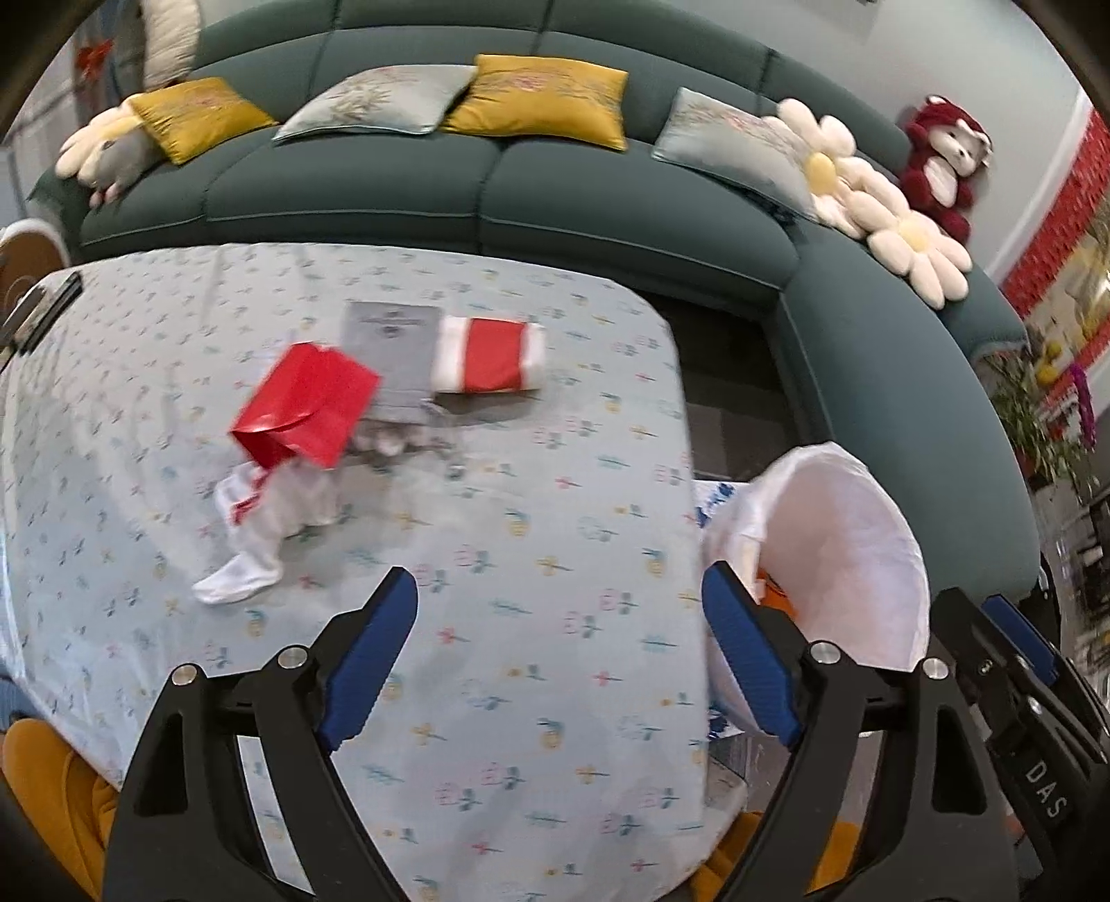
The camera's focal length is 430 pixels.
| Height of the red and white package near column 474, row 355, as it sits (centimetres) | 4.0 |
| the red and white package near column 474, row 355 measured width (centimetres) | 8.1 |
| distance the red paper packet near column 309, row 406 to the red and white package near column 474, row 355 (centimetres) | 13.2 |
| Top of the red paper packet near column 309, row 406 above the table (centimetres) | 7.6 |
